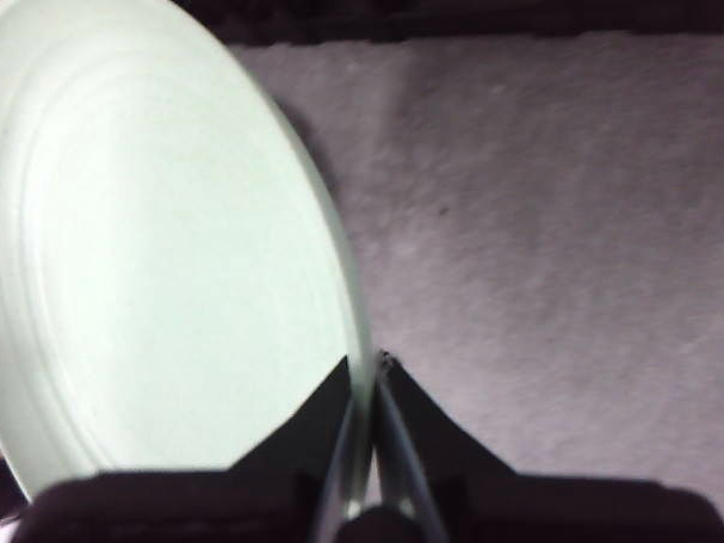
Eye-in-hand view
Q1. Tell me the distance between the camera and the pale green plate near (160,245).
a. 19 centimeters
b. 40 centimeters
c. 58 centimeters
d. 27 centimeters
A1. a

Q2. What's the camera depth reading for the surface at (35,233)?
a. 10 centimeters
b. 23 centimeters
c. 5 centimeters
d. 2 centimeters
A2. b

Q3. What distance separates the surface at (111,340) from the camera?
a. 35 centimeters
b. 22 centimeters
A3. b

